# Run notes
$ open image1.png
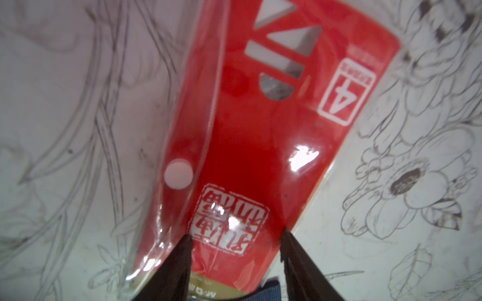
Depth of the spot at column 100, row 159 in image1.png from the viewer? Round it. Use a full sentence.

The spot at column 100, row 159 in image1.png sits 0.08 meters from the camera.

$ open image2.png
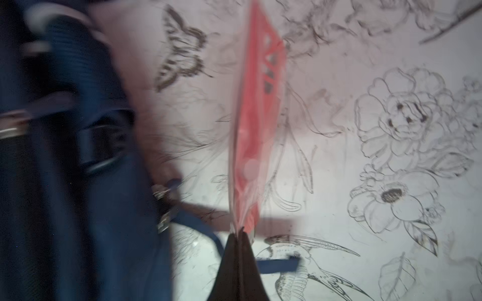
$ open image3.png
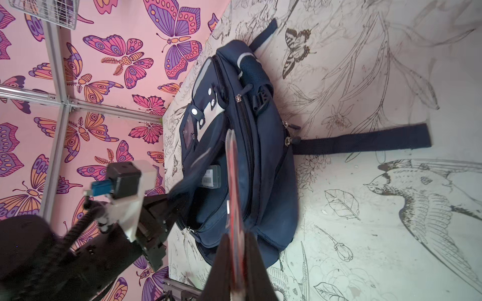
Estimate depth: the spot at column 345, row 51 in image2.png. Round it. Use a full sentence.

Along the camera's viewing axis, the spot at column 345, row 51 in image2.png is 0.19 meters out.

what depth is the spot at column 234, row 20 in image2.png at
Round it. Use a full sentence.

Along the camera's viewing axis, the spot at column 234, row 20 in image2.png is 0.19 meters out.

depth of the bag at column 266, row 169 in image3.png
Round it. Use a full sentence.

The z-distance from the camera to the bag at column 266, row 169 in image3.png is 0.25 meters.

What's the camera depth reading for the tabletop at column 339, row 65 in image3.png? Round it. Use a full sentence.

The depth of the tabletop at column 339, row 65 in image3.png is 0.25 meters.

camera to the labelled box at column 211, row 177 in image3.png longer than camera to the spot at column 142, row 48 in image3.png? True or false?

false

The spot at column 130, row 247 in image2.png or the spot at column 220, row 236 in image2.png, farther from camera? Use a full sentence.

Ranking the spot at column 130, row 247 in image2.png and the spot at column 220, row 236 in image2.png by depth, the farther comes out as the spot at column 220, row 236 in image2.png.

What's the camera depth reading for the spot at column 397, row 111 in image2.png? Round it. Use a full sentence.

The photo places the spot at column 397, row 111 in image2.png at a depth of 0.19 meters.

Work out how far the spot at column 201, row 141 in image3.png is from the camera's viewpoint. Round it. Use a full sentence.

The camera's distance to the spot at column 201, row 141 in image3.png comes out to 0.35 meters.

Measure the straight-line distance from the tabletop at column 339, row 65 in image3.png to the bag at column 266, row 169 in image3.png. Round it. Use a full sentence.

Measured in 3D, the distance from the tabletop at column 339, row 65 in image3.png to the bag at column 266, row 169 in image3.png is 0.18 meters.

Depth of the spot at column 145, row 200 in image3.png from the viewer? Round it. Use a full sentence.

The scene depth at the spot at column 145, row 200 in image3.png is 0.26 meters.

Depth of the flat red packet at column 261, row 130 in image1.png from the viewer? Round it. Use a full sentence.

The depth of the flat red packet at column 261, row 130 in image1.png is 0.08 meters.

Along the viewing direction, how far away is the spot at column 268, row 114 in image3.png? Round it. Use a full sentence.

The distance between the lens and the spot at column 268, row 114 in image3.png is 0.27 meters.

